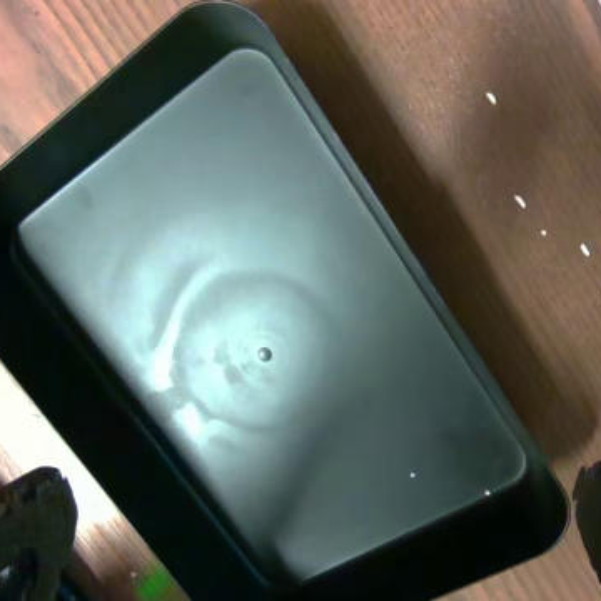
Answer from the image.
how far is the black tray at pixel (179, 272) in front of gripper along the direction its pointing
In inches, please. Return JSON.
Answer: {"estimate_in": 7.0}
Is the closest approach of the TCP's axis to the black tray within 1.5 inches? Return JSON.
Answer: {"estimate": false}
